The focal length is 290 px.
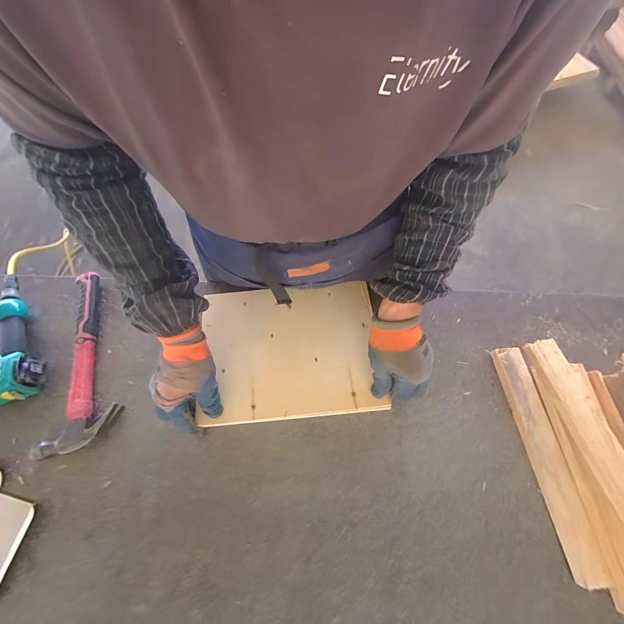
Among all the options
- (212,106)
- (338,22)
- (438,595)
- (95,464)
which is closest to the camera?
(338,22)

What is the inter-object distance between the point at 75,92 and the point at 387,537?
0.58m

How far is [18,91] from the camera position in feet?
0.73

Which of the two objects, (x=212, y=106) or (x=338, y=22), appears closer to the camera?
(x=338, y=22)

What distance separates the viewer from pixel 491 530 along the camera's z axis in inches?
15.35

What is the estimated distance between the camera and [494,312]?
20.73 inches

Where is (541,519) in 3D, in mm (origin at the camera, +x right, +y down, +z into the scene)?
(314, 283, 391)

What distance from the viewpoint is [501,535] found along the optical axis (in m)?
0.39

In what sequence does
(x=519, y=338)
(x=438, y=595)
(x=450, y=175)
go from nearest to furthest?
(x=450, y=175) < (x=438, y=595) < (x=519, y=338)

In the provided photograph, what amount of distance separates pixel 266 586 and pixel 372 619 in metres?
0.14

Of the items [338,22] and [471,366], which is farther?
[471,366]

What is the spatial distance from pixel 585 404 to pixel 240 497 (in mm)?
493

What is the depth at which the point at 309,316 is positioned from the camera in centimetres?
51.4

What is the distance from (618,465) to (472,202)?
1.214ft

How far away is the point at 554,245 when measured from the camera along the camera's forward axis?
1.60 metres

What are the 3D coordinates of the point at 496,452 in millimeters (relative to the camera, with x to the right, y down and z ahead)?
(272, 208, 424)

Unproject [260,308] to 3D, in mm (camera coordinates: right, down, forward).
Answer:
(-93, -6, 520)

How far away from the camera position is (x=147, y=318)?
1.140ft

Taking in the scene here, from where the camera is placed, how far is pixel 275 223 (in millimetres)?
299

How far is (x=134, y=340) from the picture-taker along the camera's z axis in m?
0.53

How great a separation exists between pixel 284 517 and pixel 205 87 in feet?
1.61

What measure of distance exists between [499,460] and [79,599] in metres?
0.61

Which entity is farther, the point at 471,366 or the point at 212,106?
the point at 471,366
